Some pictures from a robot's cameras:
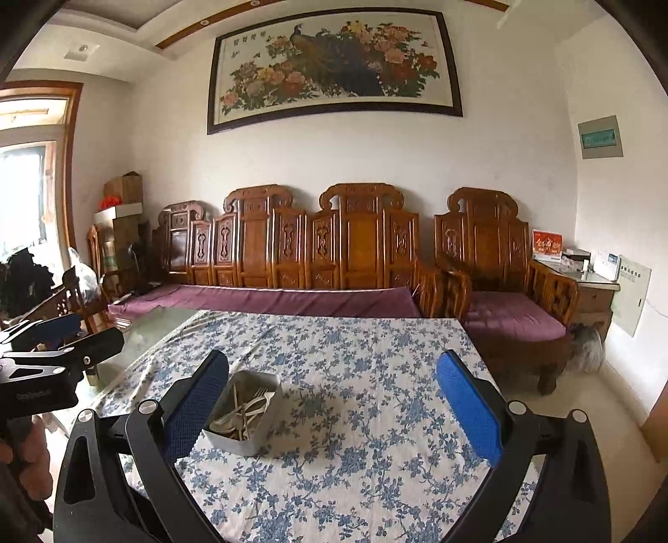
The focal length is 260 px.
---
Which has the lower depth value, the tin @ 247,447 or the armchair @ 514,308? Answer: The tin.
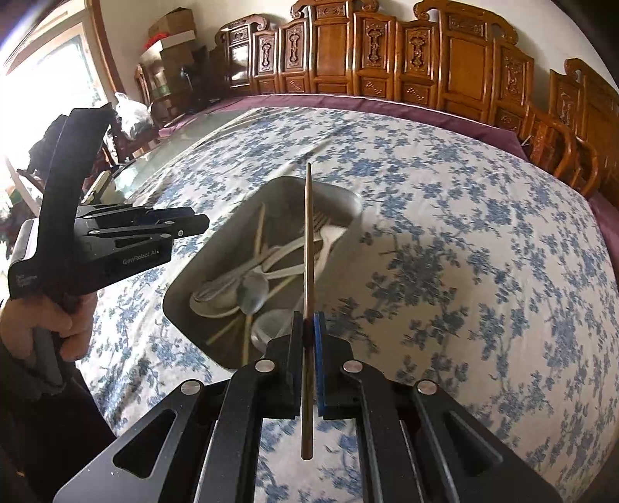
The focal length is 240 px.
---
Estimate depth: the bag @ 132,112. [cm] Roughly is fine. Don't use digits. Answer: One hundred eighteen centimetres.
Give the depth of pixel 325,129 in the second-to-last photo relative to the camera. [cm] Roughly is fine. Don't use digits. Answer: One hundred forty-seven centimetres.
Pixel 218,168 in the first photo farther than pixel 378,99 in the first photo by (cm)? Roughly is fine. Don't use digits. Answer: Thirty-one centimetres.
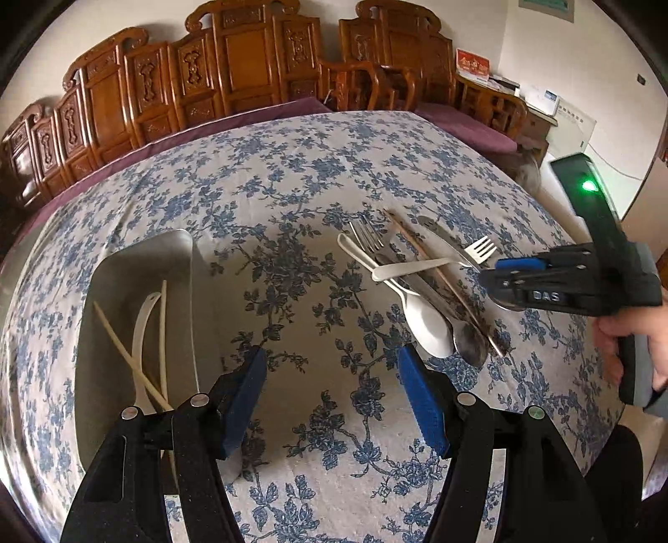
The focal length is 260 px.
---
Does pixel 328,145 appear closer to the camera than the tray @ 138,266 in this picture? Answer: No.
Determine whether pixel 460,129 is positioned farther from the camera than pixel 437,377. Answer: Yes.
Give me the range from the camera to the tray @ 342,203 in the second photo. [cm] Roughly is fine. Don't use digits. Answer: Twenty-six centimetres.
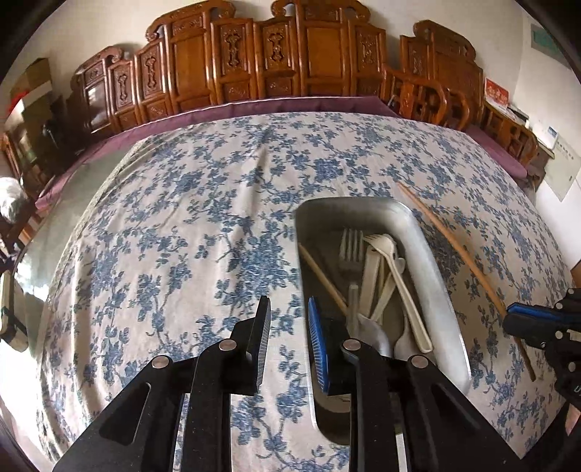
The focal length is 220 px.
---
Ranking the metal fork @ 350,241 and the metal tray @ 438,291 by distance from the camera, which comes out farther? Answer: The metal fork.
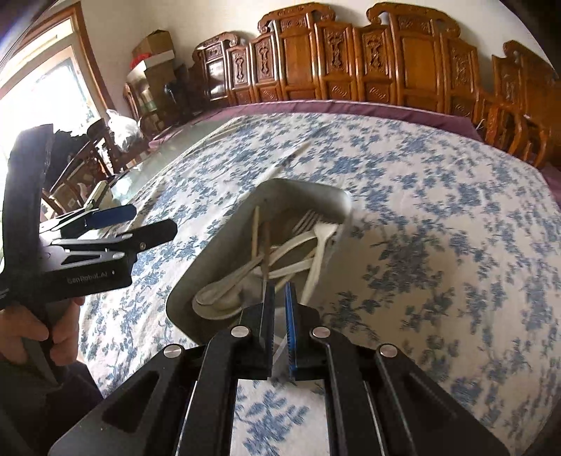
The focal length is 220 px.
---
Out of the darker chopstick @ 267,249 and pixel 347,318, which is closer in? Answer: Pixel 347,318.
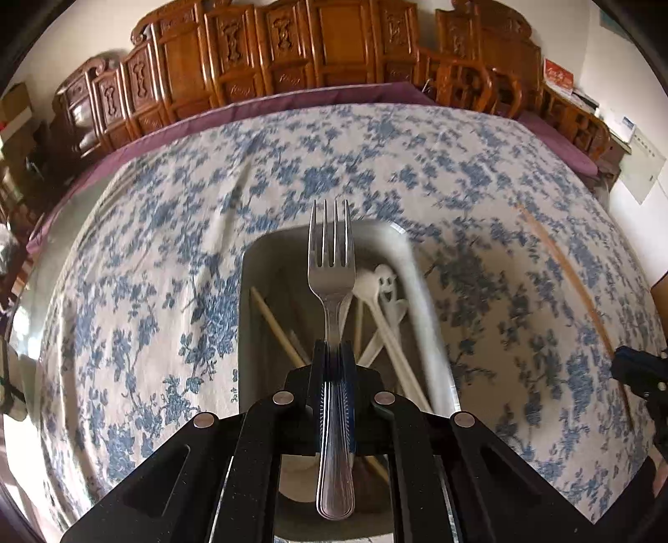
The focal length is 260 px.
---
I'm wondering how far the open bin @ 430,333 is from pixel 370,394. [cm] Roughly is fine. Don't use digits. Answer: Eight centimetres.
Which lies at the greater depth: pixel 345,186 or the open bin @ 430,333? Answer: Pixel 345,186.
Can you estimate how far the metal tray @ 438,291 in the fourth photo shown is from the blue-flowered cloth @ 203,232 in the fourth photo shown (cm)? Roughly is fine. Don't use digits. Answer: Twenty-six centimetres.
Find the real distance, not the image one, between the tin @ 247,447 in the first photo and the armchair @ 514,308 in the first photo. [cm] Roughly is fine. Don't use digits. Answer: One hundred thirty-six centimetres.
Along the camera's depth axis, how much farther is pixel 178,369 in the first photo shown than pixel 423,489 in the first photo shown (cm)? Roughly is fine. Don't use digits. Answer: Thirty-three centimetres.
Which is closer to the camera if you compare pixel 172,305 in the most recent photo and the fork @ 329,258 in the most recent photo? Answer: The fork @ 329,258 in the most recent photo.
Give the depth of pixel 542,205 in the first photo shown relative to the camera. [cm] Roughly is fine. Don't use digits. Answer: One hundred thirty-three centimetres.
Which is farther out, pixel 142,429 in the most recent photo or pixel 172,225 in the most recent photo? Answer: Pixel 172,225 in the most recent photo.
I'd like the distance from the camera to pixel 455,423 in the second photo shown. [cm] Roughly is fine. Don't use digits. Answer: Five centimetres.
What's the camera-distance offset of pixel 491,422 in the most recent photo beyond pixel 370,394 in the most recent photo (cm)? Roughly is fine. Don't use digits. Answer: Seven centimetres.
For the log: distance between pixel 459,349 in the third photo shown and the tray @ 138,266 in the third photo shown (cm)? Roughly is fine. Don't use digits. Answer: Thirty-one centimetres.
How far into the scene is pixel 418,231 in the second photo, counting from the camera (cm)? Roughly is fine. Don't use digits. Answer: Twenty-seven centimetres.
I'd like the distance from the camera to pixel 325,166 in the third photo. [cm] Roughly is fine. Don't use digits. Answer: Thirty-six centimetres.
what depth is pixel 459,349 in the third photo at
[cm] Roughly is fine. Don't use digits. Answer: Nineteen centimetres.
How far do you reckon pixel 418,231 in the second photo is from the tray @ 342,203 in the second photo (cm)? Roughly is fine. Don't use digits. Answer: Ten centimetres.
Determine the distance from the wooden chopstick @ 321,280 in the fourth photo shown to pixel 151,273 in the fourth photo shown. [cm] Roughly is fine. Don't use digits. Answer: Twenty centimetres.
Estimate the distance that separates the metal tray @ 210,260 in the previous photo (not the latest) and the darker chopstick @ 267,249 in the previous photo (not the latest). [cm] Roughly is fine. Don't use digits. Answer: Six centimetres.
